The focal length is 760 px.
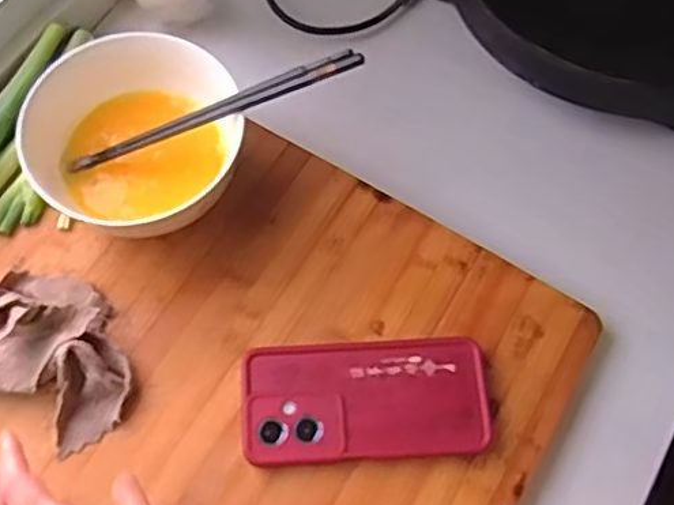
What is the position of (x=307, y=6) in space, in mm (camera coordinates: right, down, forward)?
(-27, -225, 688)

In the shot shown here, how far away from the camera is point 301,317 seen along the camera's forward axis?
54.8 cm

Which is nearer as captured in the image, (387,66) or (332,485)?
(332,485)

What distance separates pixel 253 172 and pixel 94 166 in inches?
4.65

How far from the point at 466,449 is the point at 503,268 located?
0.137 m

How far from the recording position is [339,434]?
0.506 m

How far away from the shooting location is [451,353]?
1.738 ft

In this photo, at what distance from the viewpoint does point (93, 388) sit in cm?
50.2

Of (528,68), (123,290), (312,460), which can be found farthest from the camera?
(528,68)

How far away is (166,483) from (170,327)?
0.351 ft

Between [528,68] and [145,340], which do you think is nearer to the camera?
[145,340]

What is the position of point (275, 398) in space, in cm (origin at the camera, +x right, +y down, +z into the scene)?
(-4.1, 9.7, 51.3)

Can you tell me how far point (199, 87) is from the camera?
566 millimetres

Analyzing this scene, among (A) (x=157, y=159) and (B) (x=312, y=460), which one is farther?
(A) (x=157, y=159)

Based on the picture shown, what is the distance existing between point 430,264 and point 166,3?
0.987 ft

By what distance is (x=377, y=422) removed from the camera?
513mm

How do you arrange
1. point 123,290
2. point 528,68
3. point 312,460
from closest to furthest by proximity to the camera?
point 312,460 < point 123,290 < point 528,68

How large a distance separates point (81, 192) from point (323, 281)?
18.8 centimetres

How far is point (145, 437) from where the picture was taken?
510mm

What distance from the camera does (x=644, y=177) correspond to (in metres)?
0.652

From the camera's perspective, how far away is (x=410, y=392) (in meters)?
0.519

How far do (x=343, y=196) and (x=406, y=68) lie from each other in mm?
157

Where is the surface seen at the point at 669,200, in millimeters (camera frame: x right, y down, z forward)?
(283, -44, 648)
